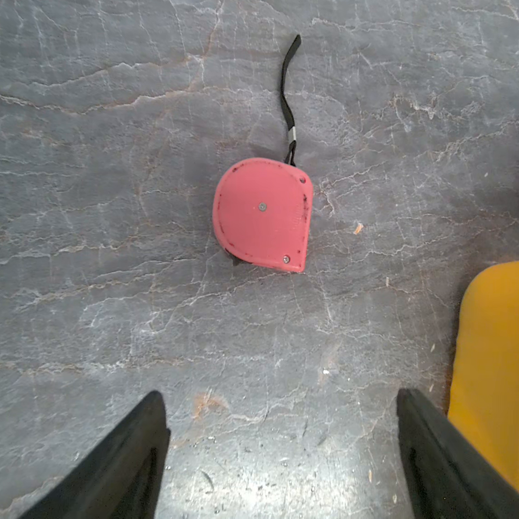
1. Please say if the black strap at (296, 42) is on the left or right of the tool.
My answer: right.
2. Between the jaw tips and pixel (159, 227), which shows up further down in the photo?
The jaw tips are further down in the photo.
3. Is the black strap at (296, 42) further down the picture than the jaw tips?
No.
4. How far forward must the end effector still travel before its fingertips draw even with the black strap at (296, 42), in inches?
I'd say 7.3 in.
